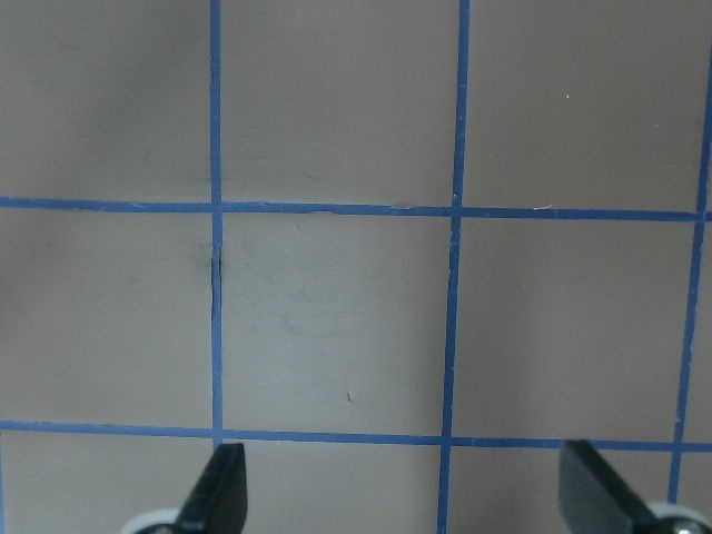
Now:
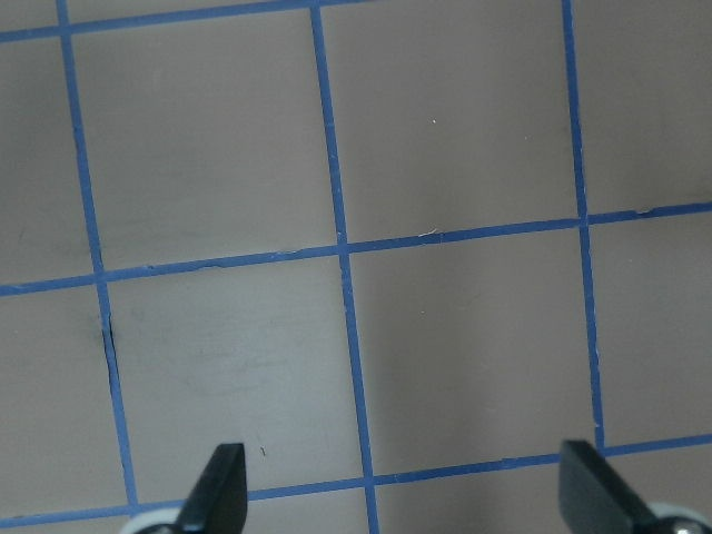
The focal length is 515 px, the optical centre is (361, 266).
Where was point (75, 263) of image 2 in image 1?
[194, 189]
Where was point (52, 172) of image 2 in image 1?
[185, 98]
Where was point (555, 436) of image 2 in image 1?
[637, 425]
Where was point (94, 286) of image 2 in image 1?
[209, 214]
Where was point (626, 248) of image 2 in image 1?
out of view
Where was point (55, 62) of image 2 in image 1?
out of view
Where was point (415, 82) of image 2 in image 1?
[555, 54]
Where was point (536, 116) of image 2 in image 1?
[671, 104]
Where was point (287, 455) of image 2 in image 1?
[371, 404]
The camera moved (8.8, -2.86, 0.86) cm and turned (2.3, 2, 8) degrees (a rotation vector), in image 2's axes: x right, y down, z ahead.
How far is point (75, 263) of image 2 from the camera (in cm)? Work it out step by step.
Match in image 1: (194, 189)
Lens distortion: small
With the camera's turn undone = (194, 189) rotated by (-2.3, -2, -8) degrees = (167, 235)
Parallax in x = 167 - 75 = 92 px
Pixels from centre = 167 - 361 = -194 px
Depth = (focal length × move right - pixels from centre × move ahead) / parallax = (515 × 8.8 - (-194) × 0.86) / 92 = (4532 - (-166.84)) / 92 = 4698.84 / 92 = 51.1 cm
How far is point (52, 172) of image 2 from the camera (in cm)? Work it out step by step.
Match in image 1: (185, 98)
Lens distortion: small
With the camera's turn undone = (185, 98) rotated by (-2.3, -2, -8) degrees = (146, 146)
Parallax in x = 146 - 52 = 94 px
Pixels from centre = 146 - 361 = -215 px
Depth = (focal length × move right - pixels from centre × move ahead) / parallax = (515 × 8.8 - (-215) × 0.86) / 94 = (4532 - (-184.9)) / 94 = 4716.9 / 94 = 50.2 cm
